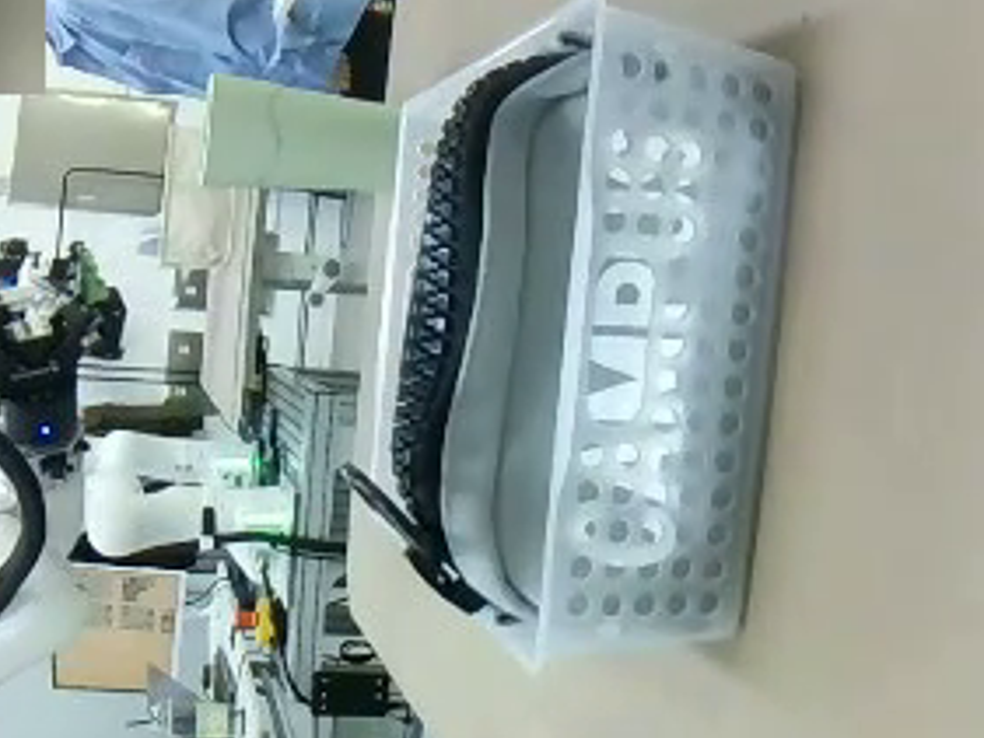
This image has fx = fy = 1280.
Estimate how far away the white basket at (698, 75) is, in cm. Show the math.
Actual size: about 19.8 cm
Edges: (543, 660), (609, 10)
Size in pixels = sqrt((609 - 543)^2 + (660 - 10)^2) = 653 px
Depth = focal length * actual size / size in pixels = 1280 * 19.8 / 653 = 38.8 cm
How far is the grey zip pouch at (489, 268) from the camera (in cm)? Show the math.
Actual size: about 17.0 cm
Edges: (460, 573), (510, 65)
Size in pixels = sqrt((510 - 460)^2 + (573 - 65)^2) = 510 px
Depth = focal length * actual size / size in pixels = 1280 * 17.0 / 510 = 42.7 cm
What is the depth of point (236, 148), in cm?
83.1
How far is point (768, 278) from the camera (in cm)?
40.7
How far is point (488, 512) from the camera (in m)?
0.42
